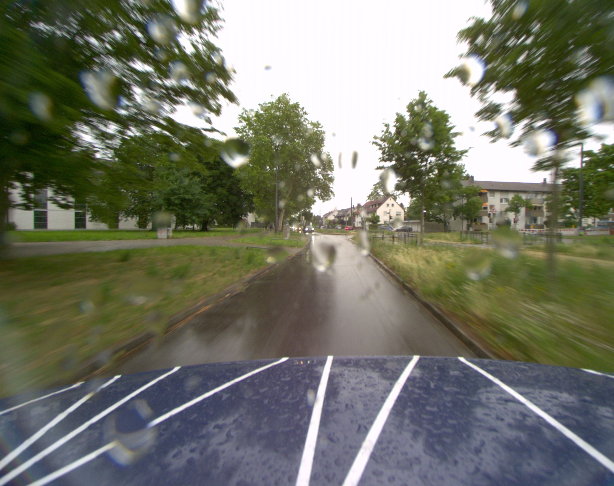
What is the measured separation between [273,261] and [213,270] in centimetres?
261

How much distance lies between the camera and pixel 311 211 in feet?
253

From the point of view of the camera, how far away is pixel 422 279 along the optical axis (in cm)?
594

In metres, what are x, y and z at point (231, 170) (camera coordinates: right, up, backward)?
(-10.22, 10.10, -36.04)

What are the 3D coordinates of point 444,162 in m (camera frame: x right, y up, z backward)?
(5.82, 3.38, -10.05)

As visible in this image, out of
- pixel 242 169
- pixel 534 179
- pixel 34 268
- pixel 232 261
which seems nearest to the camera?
pixel 534 179

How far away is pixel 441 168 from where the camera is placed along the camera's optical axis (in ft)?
32.2

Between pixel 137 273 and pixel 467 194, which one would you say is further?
pixel 467 194

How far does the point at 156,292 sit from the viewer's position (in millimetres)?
6088

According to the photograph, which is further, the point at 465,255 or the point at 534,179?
the point at 465,255

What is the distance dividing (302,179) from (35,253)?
37.1m

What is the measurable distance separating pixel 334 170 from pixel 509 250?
30708 millimetres

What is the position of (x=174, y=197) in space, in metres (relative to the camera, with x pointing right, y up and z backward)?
(-13.85, 4.91, -28.34)

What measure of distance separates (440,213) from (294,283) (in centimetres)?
4693

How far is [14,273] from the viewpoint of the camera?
247 inches

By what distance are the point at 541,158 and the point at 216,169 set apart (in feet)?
125

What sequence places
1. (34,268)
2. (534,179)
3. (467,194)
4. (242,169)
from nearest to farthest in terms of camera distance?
(534,179), (34,268), (242,169), (467,194)

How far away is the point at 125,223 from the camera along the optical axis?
158 ft

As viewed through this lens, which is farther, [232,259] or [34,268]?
[232,259]

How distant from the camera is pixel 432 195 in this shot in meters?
10.7

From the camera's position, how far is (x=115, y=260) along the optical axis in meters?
8.79

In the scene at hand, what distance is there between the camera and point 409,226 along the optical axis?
165 feet

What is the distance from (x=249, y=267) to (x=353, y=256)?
6033mm
